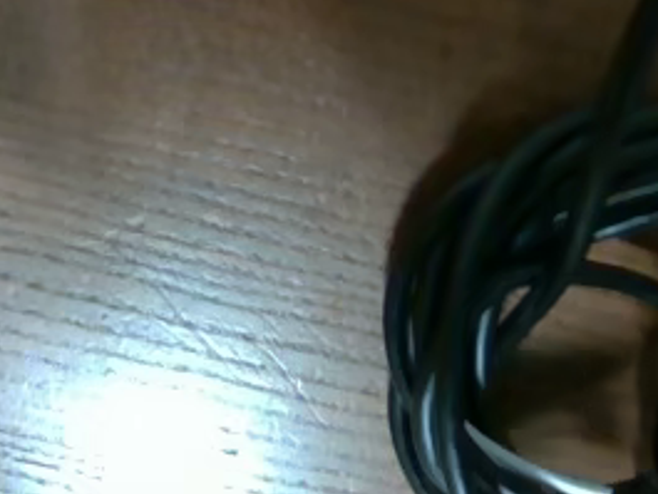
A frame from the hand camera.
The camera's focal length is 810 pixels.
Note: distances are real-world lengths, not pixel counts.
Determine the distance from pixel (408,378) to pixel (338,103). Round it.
Approximately 5 cm.
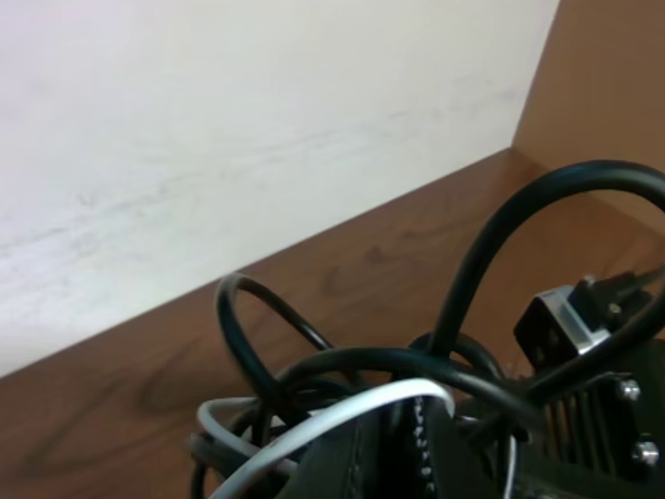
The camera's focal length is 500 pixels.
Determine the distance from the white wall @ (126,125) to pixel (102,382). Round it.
Approximately 24 cm.
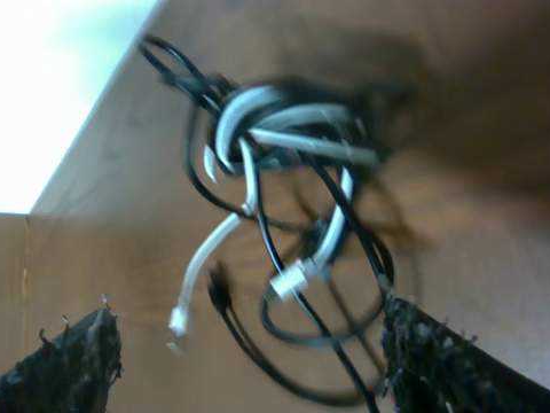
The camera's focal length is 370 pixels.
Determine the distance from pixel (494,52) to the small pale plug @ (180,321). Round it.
Approximately 30 cm.
